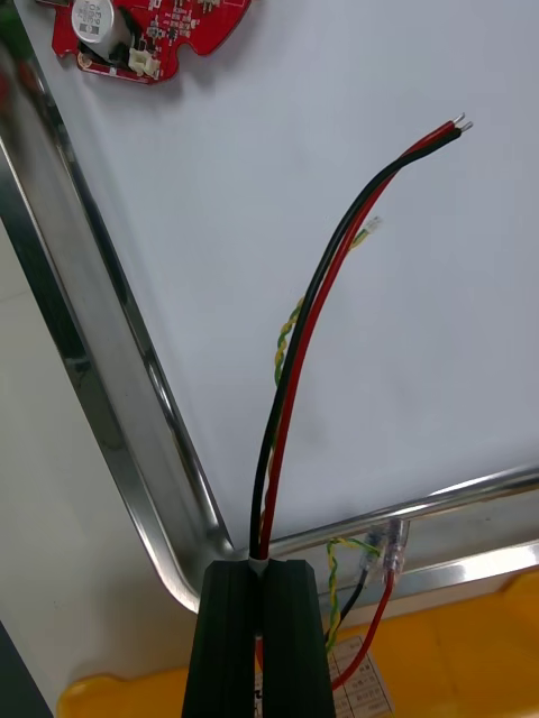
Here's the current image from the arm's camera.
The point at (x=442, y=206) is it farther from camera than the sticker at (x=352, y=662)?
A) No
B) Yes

A)

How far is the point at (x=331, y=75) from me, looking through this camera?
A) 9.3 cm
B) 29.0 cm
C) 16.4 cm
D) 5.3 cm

C)

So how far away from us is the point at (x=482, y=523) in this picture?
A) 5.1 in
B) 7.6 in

B)

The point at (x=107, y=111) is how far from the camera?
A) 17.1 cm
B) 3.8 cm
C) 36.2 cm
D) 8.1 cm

A)

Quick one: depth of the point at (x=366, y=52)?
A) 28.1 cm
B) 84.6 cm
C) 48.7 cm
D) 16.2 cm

D)

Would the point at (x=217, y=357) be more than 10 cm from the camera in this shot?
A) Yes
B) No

A)

